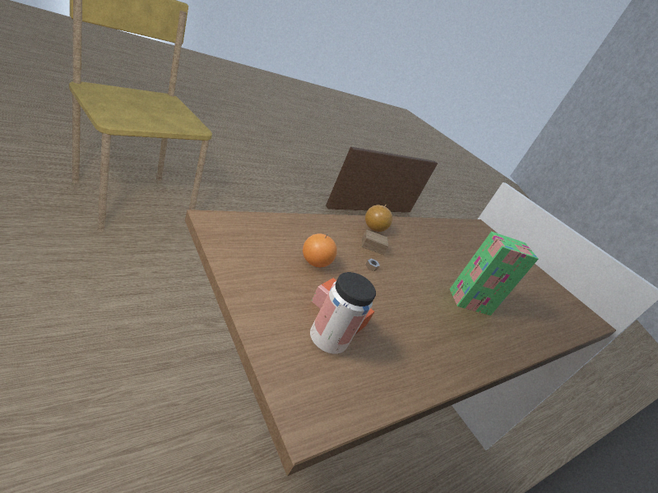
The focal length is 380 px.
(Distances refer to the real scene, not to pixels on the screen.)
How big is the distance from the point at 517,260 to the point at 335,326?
1.472 ft

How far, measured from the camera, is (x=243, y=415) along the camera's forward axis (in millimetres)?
1166

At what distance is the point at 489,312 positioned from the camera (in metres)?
0.87

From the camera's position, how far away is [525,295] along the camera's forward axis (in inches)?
40.39

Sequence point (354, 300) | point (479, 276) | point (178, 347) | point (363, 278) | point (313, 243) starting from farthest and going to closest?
point (178, 347) → point (479, 276) → point (313, 243) → point (363, 278) → point (354, 300)

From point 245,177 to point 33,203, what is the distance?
3.700ft

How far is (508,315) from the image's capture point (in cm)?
91.0

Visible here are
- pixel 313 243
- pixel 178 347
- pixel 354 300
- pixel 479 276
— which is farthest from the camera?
pixel 178 347

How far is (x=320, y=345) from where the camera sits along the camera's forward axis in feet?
1.96

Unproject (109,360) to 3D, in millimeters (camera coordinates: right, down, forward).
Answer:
(-662, 344, 1150)

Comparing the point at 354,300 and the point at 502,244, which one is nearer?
the point at 354,300

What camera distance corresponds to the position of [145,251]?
1567 millimetres

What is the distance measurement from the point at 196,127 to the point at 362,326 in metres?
1.29

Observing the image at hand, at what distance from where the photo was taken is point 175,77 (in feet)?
5.71

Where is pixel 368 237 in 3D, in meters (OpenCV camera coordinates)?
(0.094, -0.020, 0.900)

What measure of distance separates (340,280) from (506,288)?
462mm

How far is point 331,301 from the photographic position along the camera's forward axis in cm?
56.4

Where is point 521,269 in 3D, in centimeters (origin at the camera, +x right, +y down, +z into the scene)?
(40.6, 4.8, 80.1)

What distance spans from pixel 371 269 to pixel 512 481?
1065mm

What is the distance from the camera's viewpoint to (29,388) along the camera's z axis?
101.0cm

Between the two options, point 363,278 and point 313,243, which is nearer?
point 363,278

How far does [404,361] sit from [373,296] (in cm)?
17.0

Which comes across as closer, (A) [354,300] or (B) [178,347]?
(A) [354,300]
